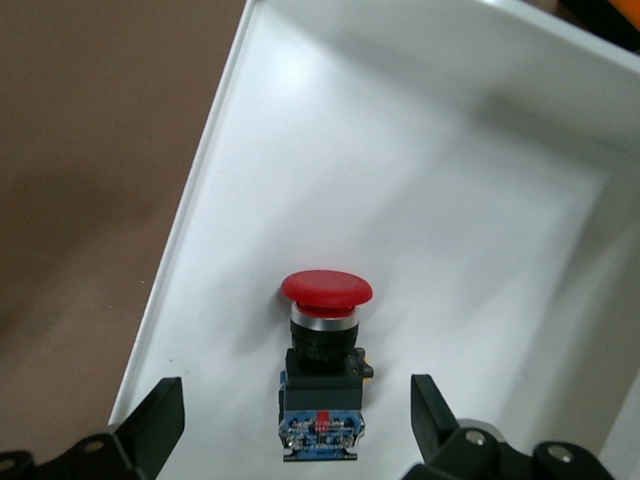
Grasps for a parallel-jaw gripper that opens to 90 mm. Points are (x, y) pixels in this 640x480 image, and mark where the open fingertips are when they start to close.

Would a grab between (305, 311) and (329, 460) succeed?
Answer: No

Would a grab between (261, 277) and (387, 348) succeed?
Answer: Yes

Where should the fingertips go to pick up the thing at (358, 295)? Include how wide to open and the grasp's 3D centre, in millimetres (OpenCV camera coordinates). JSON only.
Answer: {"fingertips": [[262, 356], [388, 353]], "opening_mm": 59, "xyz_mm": [2, 53, 180]}

